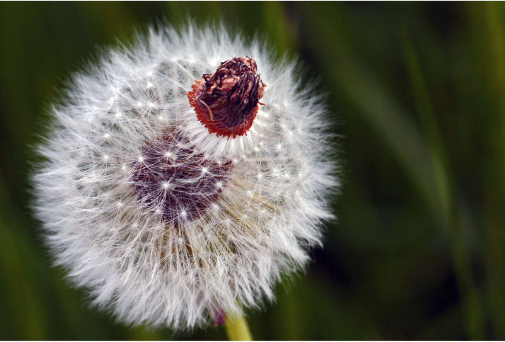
From where this photo was taken, how far away is the brown withered bud seen at column 228, row 97?
(1) 6.8 cm (2) 9.6 cm
(1)

I'd like the distance from the camera to the fluffy white sphere.
(1) 7.6 cm (2) 14.5 cm (3) 4.0 cm (4) 2.1 cm
(1)

Camera distance of the purple-brown seed center?
(1) 7.6 cm (2) 11.5 cm (3) 5.0 cm (4) 17.3 cm
(1)

What's the camera's distance to the surface at column 65, row 192?
(1) 8.4 cm (2) 39.9 cm (3) 18.3 cm
(1)

Find the distance between the surface at column 491, row 283 and the camera.
(1) 1.3 cm (2) 2.7 cm (3) 5.3 cm (4) 10.4 cm
(4)

